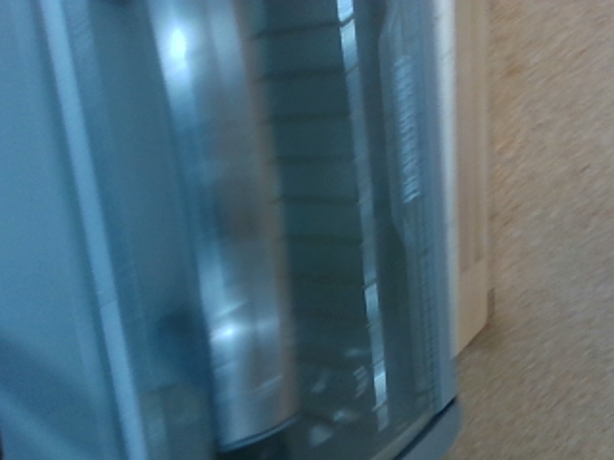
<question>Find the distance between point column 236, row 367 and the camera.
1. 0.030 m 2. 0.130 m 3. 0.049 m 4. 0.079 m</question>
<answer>2.</answer>
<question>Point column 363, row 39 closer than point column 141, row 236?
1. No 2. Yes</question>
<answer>1.</answer>
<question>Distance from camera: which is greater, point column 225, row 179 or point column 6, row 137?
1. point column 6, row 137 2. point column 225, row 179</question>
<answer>1.</answer>
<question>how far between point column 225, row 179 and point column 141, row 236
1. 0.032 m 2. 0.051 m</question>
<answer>2.</answer>
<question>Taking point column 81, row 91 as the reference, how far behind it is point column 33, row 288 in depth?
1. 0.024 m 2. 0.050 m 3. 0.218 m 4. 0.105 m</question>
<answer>1.</answer>
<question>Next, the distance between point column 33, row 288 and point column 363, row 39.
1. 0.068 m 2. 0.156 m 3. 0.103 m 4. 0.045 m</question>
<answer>2.</answer>
